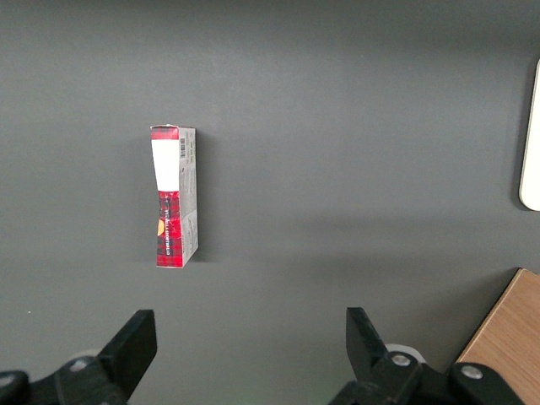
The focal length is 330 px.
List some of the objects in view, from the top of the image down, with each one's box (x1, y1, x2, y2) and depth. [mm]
red and white box: [151, 125, 198, 268]; 443 mm
brown wooden board: [457, 268, 540, 405]; 540 mm

